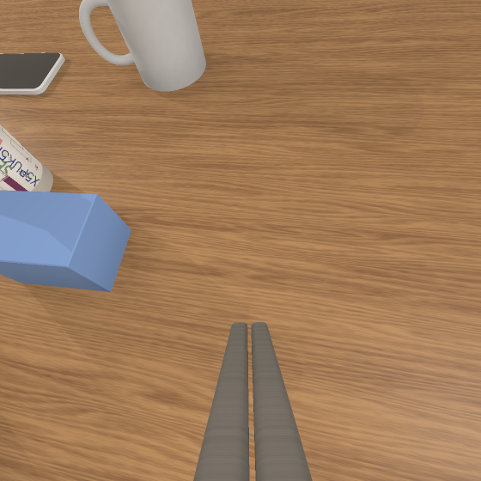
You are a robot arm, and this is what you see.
Measured left/right from the fingertips, the mug at column 153, row 39 sits 9.2cm left.
Seen from the wrist camera, the spot at pixel column 420, row 472 sits off the gripper axis vertically, at 10.9cm down.
In the wrist view, the vertical jog that puts the tool tip in line with the mug at column 153, row 39 is 15.8cm up.
